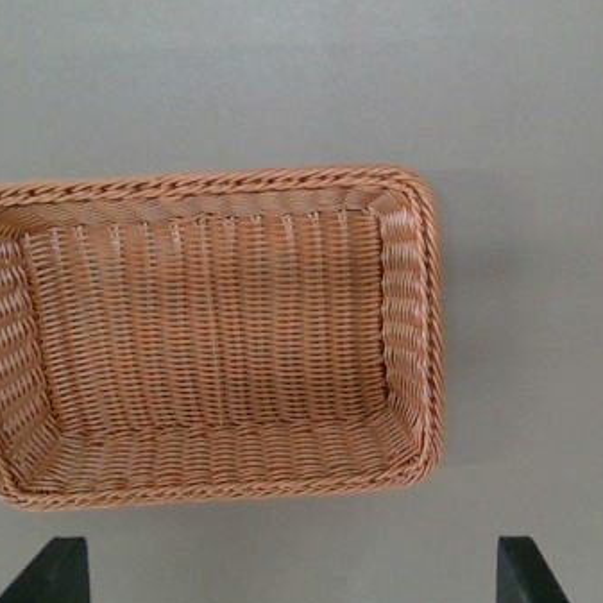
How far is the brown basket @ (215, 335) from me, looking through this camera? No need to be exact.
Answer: approx. 552 mm
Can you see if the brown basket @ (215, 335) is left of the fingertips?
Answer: yes
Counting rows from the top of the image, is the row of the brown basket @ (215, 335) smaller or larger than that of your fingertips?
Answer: smaller
